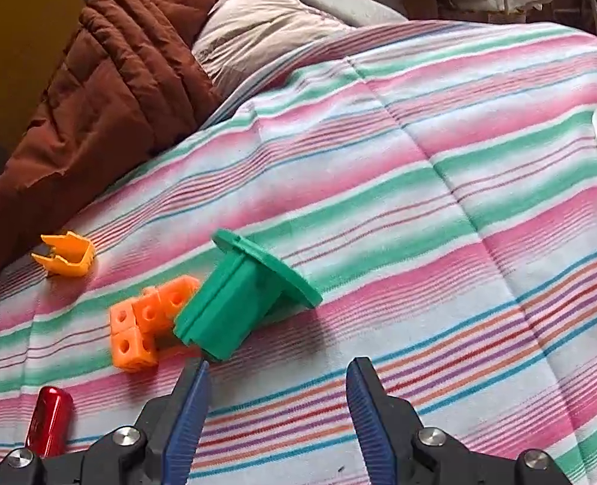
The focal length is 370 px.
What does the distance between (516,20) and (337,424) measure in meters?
0.87

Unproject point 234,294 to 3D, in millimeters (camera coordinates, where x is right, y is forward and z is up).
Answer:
(-30, 170, -25)

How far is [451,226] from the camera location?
0.639 feet

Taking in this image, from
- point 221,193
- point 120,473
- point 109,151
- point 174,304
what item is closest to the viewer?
point 120,473

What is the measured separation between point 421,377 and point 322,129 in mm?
190

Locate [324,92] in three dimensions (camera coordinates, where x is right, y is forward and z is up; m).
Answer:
(0.024, 0.300, 0.130)

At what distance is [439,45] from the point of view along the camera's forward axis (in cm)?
30.9

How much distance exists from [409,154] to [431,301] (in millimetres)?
108

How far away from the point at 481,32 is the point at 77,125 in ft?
1.42

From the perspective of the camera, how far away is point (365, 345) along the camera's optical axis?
0.17 meters

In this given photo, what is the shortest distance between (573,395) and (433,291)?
0.296 ft

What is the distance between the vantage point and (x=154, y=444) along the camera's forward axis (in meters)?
0.07

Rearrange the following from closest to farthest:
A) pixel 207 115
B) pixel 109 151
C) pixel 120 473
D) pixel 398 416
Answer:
pixel 120 473, pixel 398 416, pixel 109 151, pixel 207 115

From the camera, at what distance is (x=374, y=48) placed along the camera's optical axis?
323 millimetres

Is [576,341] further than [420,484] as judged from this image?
Yes

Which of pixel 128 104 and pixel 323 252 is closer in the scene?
pixel 323 252

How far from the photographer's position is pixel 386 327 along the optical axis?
0.565 ft

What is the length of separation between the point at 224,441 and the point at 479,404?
4.80 inches

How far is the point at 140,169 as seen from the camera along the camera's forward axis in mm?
323

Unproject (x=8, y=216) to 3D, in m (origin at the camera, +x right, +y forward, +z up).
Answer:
(-0.282, 0.278, 0.031)

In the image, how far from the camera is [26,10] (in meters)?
0.52

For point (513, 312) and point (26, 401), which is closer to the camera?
point (513, 312)

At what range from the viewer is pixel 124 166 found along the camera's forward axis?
318 mm
